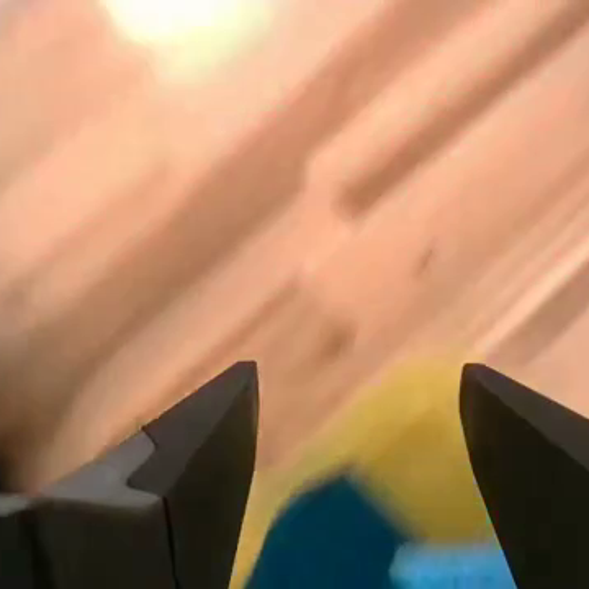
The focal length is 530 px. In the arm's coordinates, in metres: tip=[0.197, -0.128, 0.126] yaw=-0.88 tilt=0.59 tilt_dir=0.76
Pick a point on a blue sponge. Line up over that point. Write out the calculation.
Blue sponge: at (332, 540)
Where the gripper would land: (357, 413)
Gap right in the picture ~ -0.012 m
Gap up in the picture ~ -0.054 m
Picture right, in the arm's axes = (cos(yaw), sin(yaw)) = (cos(-0.88), sin(-0.88)) = (0.637, -0.771)
Picture up, in the arm's axes = (-sin(yaw), cos(yaw)) = (0.771, 0.637)
Move = gap right * picture right + gap up * picture up = -0.012 * (0.637, -0.771) + (-0.054) * (0.771, 0.637) = (-0.049, -0.025) m
Target = tip + move = (0.197, -0.128) + (-0.049, -0.025) = (0.148, -0.153) m
Distance to move = sqrt((-0.049)**2 + (-0.025)**2) = 0.055 m
Lined up already (within 0.02 m)? 0.055 >= 0.02, so no
